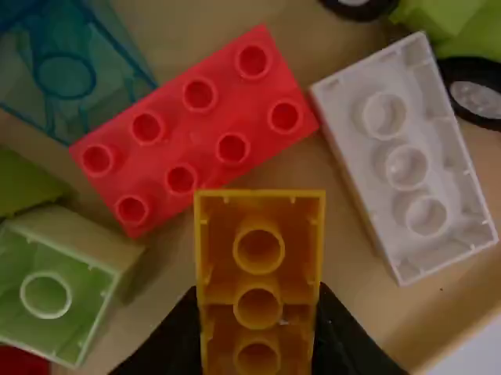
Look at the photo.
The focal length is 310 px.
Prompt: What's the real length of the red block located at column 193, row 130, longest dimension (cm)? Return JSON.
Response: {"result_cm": 6.2}

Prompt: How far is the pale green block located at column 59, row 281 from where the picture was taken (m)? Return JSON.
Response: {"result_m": 0.077}

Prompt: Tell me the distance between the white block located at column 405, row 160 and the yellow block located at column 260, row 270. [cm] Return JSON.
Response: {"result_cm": 5.0}

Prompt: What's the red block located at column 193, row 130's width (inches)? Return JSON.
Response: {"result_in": 1.2}

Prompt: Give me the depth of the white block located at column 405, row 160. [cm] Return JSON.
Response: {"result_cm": 8.4}

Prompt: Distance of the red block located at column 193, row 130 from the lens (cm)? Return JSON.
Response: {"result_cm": 8.3}

